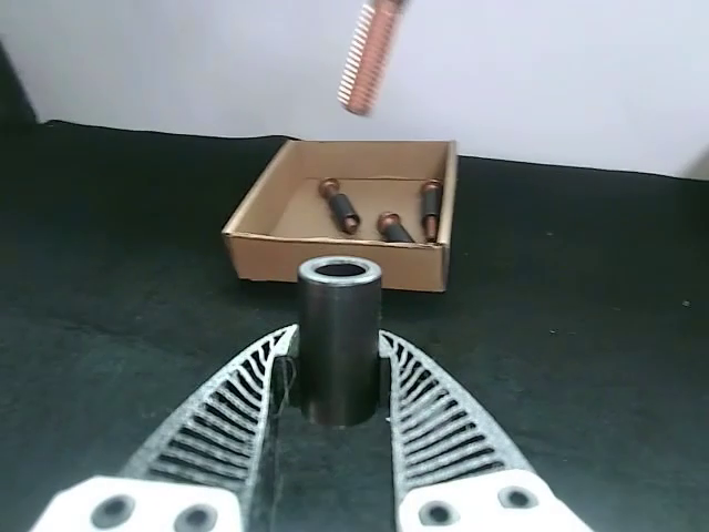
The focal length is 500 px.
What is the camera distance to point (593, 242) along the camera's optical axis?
389mm

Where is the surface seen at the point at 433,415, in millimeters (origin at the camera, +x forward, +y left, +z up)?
(101, -17, -31)

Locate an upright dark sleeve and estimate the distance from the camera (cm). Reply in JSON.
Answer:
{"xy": [340, 321], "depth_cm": 11.6}

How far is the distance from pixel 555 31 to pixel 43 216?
0.505m

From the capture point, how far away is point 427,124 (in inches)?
19.76

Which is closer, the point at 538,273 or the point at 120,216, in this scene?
the point at 538,273

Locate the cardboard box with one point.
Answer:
(334, 248)

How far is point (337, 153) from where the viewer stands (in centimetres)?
48.2

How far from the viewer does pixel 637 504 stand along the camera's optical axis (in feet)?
0.749

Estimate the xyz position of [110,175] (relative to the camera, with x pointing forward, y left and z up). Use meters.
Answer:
(0.576, 0.274, 0.095)

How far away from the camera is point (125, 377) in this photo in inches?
13.00

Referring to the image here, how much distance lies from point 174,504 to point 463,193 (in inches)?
16.93

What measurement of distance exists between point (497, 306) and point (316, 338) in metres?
0.250

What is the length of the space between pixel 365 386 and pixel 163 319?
281mm

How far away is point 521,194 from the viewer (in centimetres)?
45.7

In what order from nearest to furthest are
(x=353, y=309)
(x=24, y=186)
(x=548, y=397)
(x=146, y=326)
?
(x=353, y=309)
(x=548, y=397)
(x=146, y=326)
(x=24, y=186)

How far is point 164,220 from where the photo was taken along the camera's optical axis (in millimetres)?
480

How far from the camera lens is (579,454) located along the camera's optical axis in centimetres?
25.1

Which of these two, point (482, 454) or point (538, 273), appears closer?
point (482, 454)
